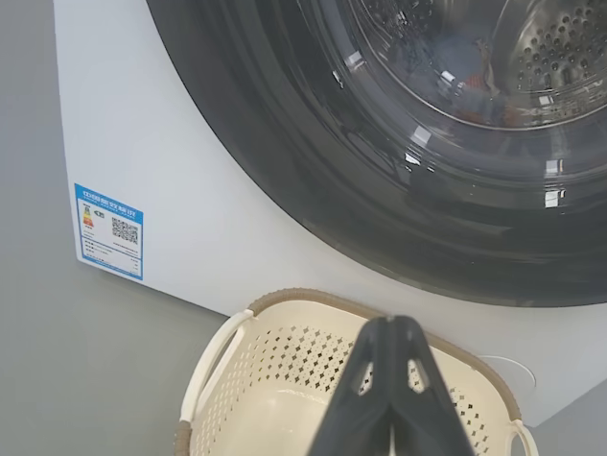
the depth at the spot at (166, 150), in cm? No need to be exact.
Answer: ~41cm
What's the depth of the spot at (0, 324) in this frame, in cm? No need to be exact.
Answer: ~51cm
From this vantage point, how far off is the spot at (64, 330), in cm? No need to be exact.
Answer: ~51cm
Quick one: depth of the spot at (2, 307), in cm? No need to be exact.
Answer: ~52cm
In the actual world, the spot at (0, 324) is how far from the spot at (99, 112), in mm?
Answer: ~243mm
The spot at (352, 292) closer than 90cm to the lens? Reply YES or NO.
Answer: YES
